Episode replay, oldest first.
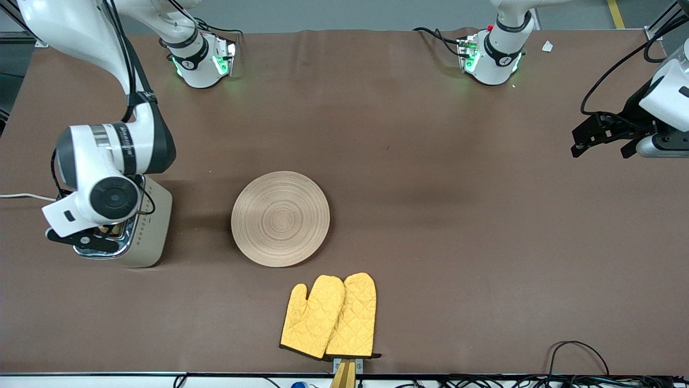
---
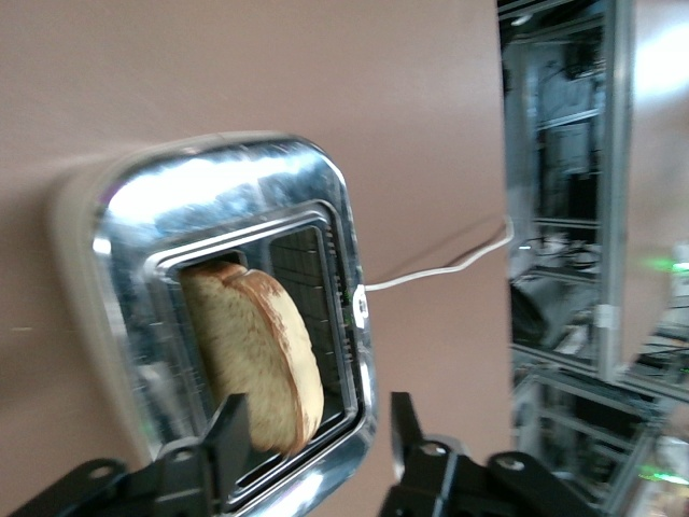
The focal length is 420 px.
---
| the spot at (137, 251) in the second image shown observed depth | 19 centimeters |
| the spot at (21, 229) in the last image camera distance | 30 centimeters |
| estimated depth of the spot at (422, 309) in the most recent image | 62 centimeters |
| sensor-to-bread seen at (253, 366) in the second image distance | 21 centimeters |
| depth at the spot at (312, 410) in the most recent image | 20 centimeters |
